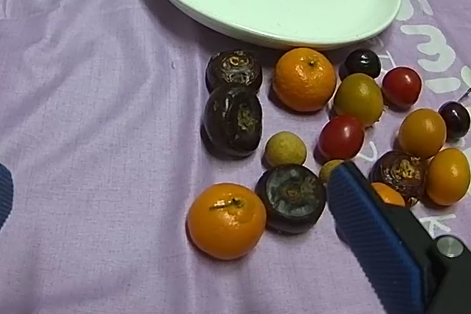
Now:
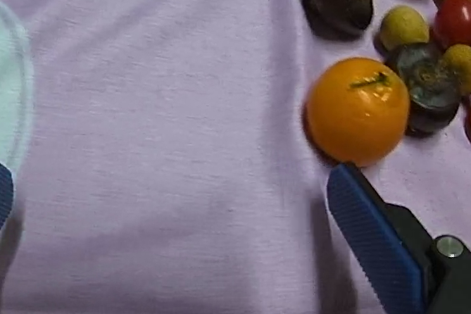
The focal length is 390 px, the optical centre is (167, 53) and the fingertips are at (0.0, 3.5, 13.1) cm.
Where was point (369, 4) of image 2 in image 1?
[255, 132]
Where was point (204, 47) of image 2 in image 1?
[124, 168]
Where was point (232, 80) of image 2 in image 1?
[141, 193]
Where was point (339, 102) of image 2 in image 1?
[204, 218]
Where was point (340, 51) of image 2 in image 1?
[230, 170]
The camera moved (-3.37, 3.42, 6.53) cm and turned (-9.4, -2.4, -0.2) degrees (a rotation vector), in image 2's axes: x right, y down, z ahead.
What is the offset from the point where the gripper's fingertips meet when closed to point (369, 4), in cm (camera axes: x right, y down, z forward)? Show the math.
In image 1: (255, 132)
Lens distortion: too large to triangulate
Estimated depth ≈ 16.7 cm
Right of the camera ≈ 9.6 cm
Down from the camera ≈ -2.3 cm
Offset = (right, down, depth) - fingertips = (9.6, -2.3, 16.7) - (0.0, 3.5, 13.1) = (9.6, -5.8, 3.6) cm
Between the fingers? no
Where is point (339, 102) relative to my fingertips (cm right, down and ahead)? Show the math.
In image 1: (204, 218)
Lens distortion: too large to triangulate
Estimated depth ≈ 12.2 cm
Right of the camera ≈ 5.8 cm
Down from the camera ≈ 1.7 cm
Offset = (right, down, depth) - fingertips = (5.8, 1.7, 12.2) - (0.0, 3.5, 13.1) = (5.8, -1.8, -0.9) cm
Between the fingers? no
